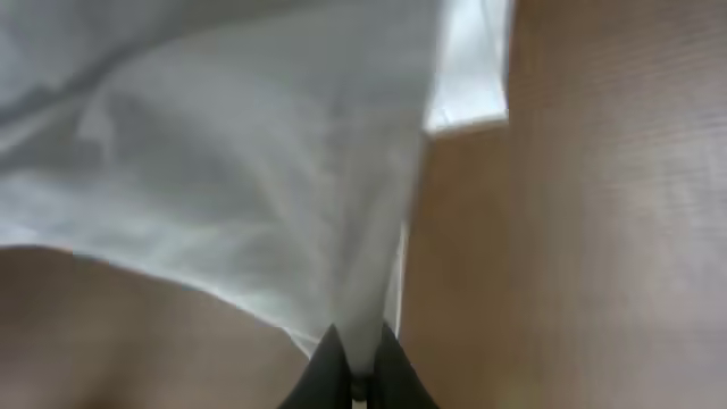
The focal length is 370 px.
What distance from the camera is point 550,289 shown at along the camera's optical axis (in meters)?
0.13

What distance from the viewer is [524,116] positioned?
10.5 cm

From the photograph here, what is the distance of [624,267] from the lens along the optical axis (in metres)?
0.12

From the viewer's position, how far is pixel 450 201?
0.12m

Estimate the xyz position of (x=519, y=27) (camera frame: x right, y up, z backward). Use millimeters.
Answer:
(42, 46, -95)

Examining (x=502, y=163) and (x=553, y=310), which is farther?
(x=553, y=310)

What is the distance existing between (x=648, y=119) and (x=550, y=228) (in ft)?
0.13

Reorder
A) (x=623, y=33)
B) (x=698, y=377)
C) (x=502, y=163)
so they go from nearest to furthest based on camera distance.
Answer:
1. (x=623, y=33)
2. (x=502, y=163)
3. (x=698, y=377)

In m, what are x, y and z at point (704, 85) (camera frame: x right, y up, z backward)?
(0.086, 0.029, -0.091)

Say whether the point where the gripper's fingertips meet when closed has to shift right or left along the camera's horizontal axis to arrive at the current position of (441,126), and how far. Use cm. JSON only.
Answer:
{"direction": "right", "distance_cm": 2.4}

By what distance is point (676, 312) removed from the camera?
0.404ft

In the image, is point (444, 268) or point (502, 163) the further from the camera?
point (444, 268)

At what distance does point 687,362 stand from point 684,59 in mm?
109

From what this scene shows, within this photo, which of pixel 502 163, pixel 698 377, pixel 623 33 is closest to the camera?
pixel 623 33

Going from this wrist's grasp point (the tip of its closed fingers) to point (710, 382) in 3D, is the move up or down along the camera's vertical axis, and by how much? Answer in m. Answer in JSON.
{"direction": "down", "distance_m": 0.030}

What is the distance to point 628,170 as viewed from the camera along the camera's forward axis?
105 mm

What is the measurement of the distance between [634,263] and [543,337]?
0.148 ft

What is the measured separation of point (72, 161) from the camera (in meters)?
0.15

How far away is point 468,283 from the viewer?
0.459ft

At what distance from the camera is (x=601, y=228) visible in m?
0.12

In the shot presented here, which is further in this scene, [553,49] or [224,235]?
[224,235]

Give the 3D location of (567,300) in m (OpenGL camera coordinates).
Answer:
(0.075, -0.035, -0.132)

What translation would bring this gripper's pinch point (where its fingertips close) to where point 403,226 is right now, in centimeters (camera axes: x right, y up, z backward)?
(1.6, 2.7, -3.6)

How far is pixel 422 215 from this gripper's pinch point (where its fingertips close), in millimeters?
50

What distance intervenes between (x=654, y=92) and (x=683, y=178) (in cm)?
2.7

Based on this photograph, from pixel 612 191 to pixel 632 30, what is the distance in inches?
1.76

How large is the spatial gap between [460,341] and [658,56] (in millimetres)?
120
